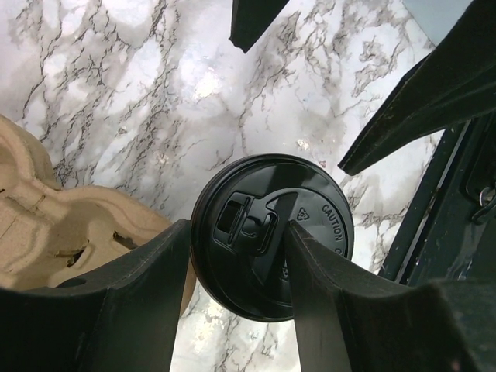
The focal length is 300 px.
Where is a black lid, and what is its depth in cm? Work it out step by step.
Position in the image: (245, 207)
Endpoints: (208, 292), (325, 173)
Apparent size = √((325 − 208)² + (292 − 173)²) = 167 px
True size ≈ 8.4 cm
Distance from the camera = focal length × true size / apparent size = 300 × 8.4 / 167 = 15.1 cm
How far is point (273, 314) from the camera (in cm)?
14.6
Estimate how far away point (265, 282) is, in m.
0.146
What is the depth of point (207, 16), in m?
0.276
